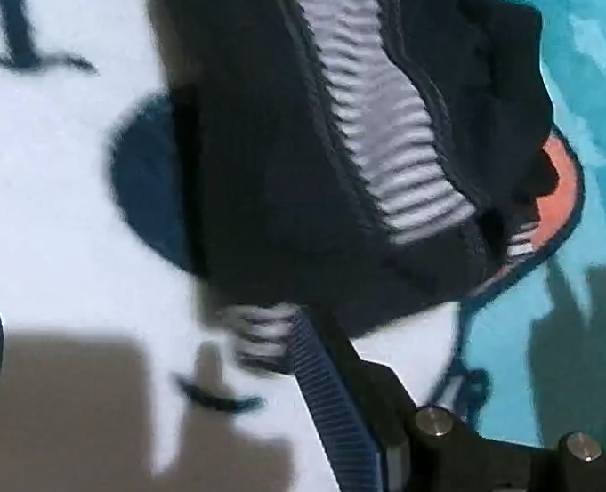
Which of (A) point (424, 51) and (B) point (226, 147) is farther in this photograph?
(A) point (424, 51)

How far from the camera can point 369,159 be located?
0.574 ft

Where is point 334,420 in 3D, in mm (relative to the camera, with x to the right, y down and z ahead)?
(7, 33, 100)

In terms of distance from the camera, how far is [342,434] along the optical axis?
0.095 metres

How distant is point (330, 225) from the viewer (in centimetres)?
16.4

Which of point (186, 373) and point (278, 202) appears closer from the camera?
point (278, 202)

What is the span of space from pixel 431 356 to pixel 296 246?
9.6 cm

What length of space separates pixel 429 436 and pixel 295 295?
3.65 inches

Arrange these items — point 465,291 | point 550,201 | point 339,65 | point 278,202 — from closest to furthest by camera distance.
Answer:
point 278,202
point 339,65
point 465,291
point 550,201

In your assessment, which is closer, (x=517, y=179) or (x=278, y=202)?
(x=278, y=202)

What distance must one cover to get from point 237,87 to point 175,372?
0.100m

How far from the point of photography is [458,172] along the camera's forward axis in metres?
0.185

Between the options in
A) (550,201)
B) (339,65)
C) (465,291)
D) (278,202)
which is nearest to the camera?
(278,202)

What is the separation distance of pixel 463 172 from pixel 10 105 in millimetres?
175

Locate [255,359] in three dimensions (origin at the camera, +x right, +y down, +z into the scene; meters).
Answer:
(-0.014, 0.037, 0.178)

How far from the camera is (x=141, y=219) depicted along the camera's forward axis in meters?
0.198

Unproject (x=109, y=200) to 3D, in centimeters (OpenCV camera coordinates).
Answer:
(-7.2, -1.7, 19.5)

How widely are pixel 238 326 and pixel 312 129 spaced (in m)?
0.070

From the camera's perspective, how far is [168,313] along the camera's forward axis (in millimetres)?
192

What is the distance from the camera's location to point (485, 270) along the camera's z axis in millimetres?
204

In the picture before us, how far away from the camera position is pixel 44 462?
0.161m

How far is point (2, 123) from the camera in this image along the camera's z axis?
186mm
